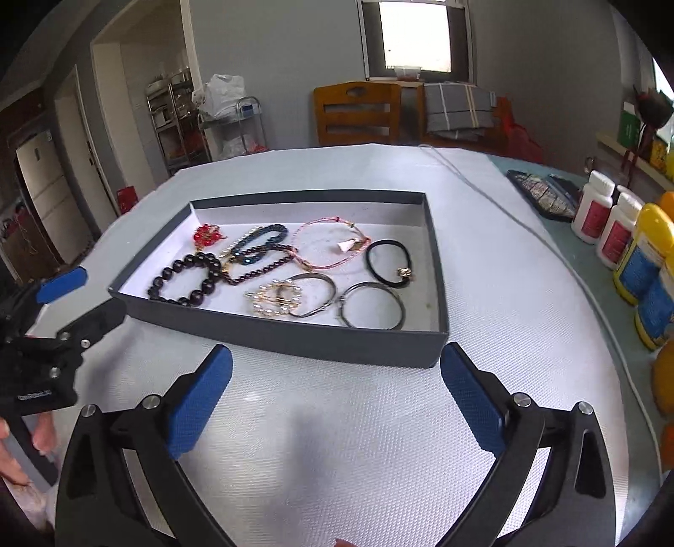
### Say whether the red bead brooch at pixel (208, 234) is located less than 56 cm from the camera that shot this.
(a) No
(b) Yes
b

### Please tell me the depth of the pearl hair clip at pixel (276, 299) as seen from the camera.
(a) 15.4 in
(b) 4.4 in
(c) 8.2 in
c

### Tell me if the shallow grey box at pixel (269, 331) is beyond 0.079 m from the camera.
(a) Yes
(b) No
a

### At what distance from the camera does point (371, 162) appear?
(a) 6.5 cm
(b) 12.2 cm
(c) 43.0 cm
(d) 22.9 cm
c

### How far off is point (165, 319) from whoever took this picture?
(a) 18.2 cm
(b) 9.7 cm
a

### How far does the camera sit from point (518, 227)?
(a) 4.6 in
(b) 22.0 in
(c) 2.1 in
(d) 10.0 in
d

